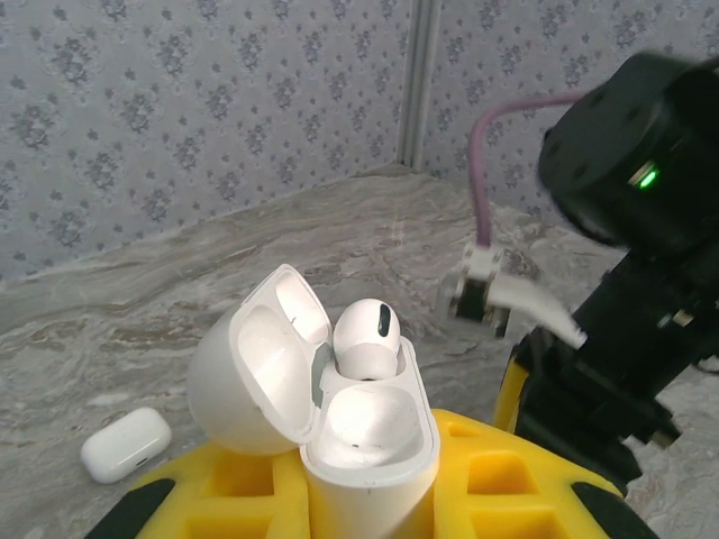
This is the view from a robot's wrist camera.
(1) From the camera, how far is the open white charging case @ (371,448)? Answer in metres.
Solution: 0.069 m
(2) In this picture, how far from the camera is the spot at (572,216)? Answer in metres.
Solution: 0.189 m
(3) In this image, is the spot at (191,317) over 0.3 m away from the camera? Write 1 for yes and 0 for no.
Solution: 1
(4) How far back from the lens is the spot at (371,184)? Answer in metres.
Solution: 0.831 m
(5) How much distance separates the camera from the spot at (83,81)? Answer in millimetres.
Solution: 508 mm
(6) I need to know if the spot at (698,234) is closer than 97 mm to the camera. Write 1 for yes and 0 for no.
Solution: 0
